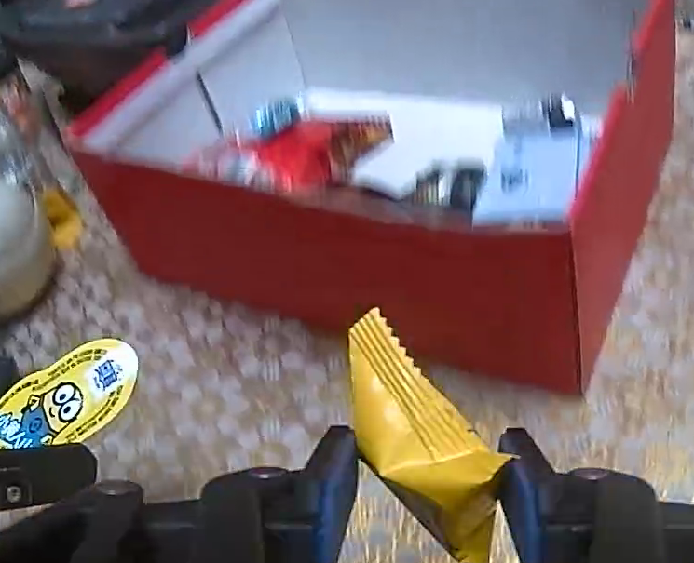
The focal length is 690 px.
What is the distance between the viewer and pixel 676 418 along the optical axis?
26.5 centimetres

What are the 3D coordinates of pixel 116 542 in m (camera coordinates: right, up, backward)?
(-0.029, -0.032, -0.078)

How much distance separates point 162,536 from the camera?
0.297 feet

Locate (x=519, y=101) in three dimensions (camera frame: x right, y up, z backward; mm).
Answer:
(110, 117, -431)

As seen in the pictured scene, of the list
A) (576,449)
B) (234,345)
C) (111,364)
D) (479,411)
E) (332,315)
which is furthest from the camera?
(234,345)

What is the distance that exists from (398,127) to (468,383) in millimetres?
213

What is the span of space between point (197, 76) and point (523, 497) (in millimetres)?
377

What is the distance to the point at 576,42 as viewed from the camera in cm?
37.7

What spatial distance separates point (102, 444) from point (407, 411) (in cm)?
25.1

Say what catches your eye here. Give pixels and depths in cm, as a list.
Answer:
- yellow wrapper (421, 440): 13.2 cm

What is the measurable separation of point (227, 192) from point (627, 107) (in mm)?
168

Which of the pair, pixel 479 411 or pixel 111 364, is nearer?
pixel 111 364

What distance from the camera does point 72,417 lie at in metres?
0.219

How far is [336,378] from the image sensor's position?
1.085 feet

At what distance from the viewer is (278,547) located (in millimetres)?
96

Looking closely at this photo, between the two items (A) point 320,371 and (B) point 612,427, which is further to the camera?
(A) point 320,371

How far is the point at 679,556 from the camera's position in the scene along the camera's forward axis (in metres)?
0.084

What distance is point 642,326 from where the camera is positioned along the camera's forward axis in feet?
0.991
